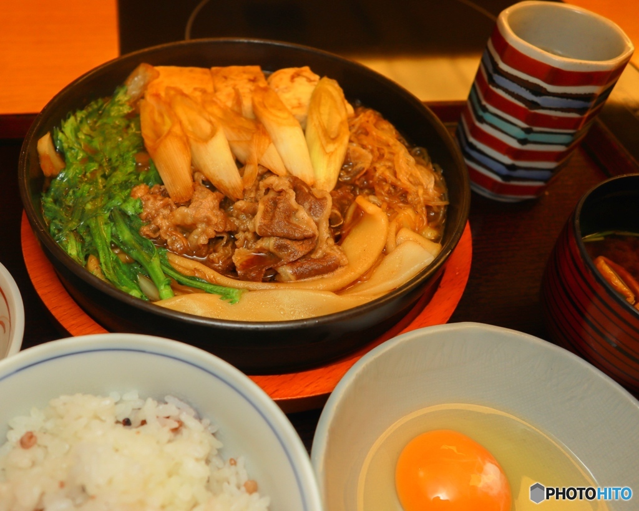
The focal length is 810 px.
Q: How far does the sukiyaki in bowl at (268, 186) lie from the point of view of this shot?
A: 370 mm
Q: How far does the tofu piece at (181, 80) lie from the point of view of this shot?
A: 417 mm
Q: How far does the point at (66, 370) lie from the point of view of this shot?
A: 276 mm
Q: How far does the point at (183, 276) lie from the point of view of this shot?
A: 350 mm
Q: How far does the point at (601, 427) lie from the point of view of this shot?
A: 316 mm
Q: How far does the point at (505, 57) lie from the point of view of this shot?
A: 396 mm
